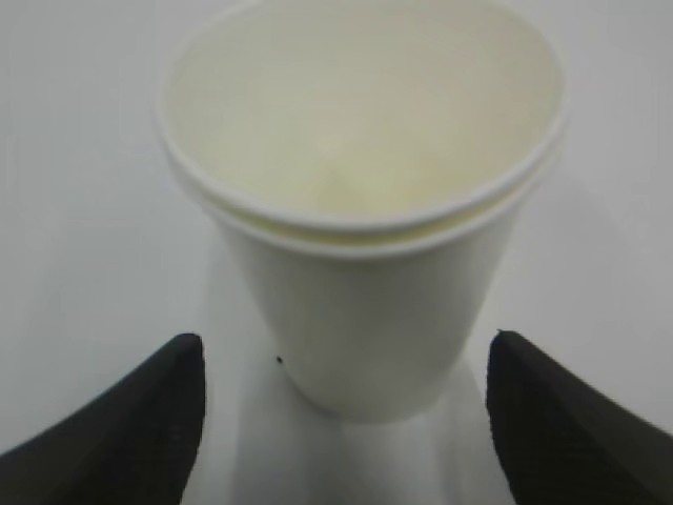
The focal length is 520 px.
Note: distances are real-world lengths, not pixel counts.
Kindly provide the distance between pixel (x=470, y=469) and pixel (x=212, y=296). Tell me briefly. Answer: Somewhere around 0.089 m.
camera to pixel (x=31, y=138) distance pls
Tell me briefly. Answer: Close to 0.227 m.
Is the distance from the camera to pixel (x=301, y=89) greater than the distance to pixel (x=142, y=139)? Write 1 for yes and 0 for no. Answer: 0
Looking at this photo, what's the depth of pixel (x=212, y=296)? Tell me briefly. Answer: Close to 0.163 m.
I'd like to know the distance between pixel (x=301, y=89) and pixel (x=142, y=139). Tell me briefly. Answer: 0.125 m or so.
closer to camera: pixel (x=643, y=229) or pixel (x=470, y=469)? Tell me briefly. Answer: Pixel (x=470, y=469) is closest.
